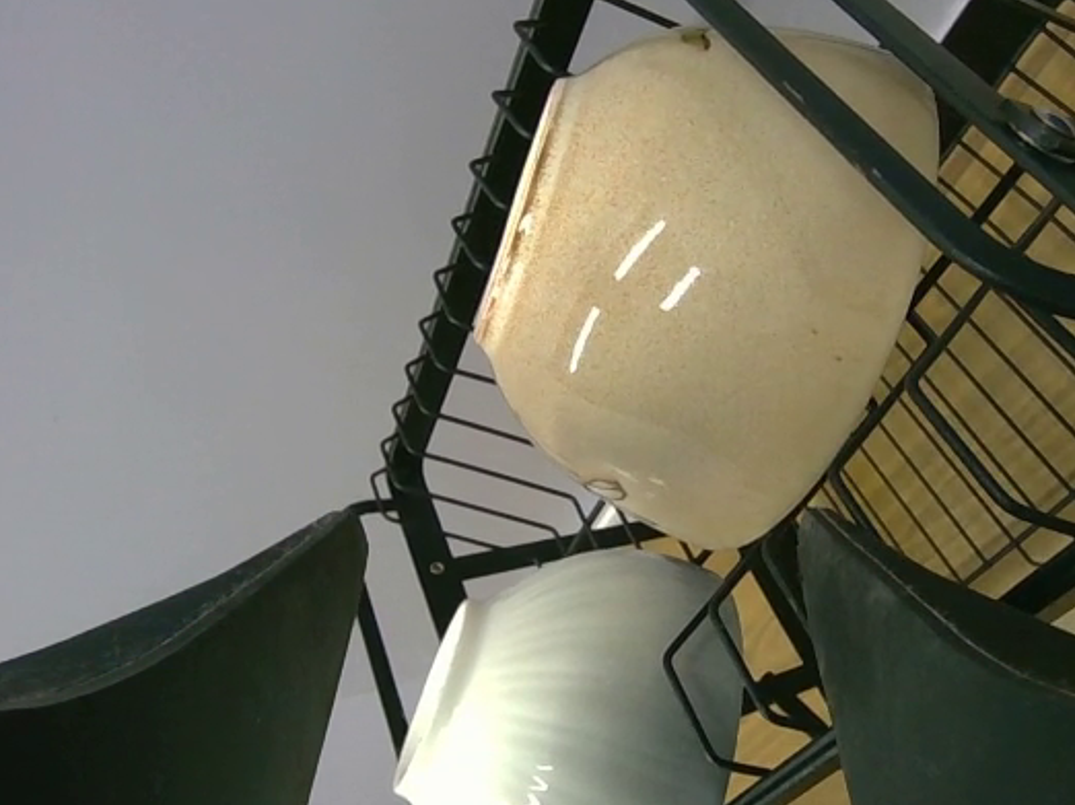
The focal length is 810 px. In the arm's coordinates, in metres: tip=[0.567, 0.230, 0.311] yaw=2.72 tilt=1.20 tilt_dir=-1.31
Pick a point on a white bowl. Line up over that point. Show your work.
White bowl: at (561, 787)
Going straight down, the gripper lands at: (691, 518)
Error right in the image ≈ -0.029 m
Error up in the image ≈ -0.065 m
Image right, in the arm's axes = (cos(yaw), sin(yaw)) = (cos(2.72), sin(2.72)) = (-0.912, 0.409)
Image up, in the arm's axes = (-sin(yaw), cos(yaw)) = (-0.409, -0.912)
Move = error right * image right + error up * image up = -0.029 * (-0.912, 0.409) + (-0.065) * (-0.409, -0.912) = (0.053, 0.047) m
Goal = tip + move = (0.567, 0.230) + (0.053, 0.047) = (0.620, 0.277) m
Length of the move = sqrt(0.053^2 + 0.047^2) = 0.071 m
Already lined up (within 0.02 m)? 0.071 >= 0.02, so no
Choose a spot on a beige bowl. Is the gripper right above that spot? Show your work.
Beige bowl: at (690, 318)
Going straight down, the gripper lands at: (691, 518)
Error right in the image ≈ 0.016 m
Error up in the image ≈ 0.038 m
Image right, in the arm's axes = (cos(yaw), sin(yaw)) = (cos(2.72), sin(2.72)) = (-0.912, 0.409)
Image up, in the arm's axes = (-sin(yaw), cos(yaw)) = (-0.409, -0.912)
Move = error right * image right + error up * image up = 0.016 * (-0.912, 0.409) + 0.038 * (-0.409, -0.912) = (-0.030, -0.028) m
Goal = tip + move = (0.567, 0.230) + (-0.030, -0.028) = (0.537, 0.202) m
Length of the move = sqrt((-0.030)^2 + (-0.028)^2) = 0.041 m
Lined up (within 0.02 m)? 0.041 >= 0.02, so no
